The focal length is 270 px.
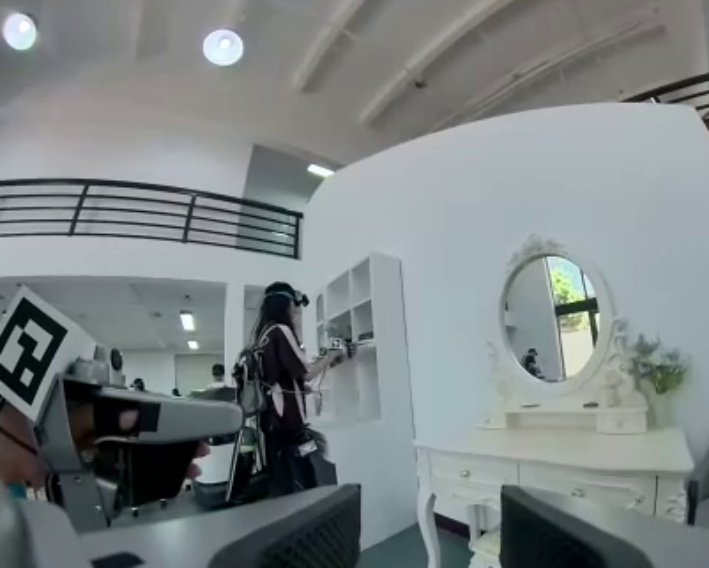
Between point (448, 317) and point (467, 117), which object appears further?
point (467, 117)

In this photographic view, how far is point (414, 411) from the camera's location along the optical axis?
148.3cm

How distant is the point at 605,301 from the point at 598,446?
0.55 m

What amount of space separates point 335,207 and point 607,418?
288.2 centimetres

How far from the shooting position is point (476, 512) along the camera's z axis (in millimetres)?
929

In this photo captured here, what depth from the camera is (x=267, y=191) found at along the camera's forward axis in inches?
158.79

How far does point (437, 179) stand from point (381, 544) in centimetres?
229.4

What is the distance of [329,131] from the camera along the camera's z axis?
4.27 meters

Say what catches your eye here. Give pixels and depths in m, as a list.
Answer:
- table (561, 459): 0.469 m

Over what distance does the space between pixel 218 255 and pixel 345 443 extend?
2836 millimetres

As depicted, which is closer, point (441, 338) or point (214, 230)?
point (441, 338)

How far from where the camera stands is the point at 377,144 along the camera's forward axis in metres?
4.57

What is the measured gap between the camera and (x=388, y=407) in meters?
1.47

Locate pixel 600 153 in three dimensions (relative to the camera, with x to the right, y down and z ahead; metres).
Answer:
(0.975, -0.640, 0.831)

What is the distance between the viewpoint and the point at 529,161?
1.12 metres

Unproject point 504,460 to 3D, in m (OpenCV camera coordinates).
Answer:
(0.447, 0.533, 0.605)

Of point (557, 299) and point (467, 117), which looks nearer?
point (557, 299)

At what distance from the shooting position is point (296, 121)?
410.9 cm
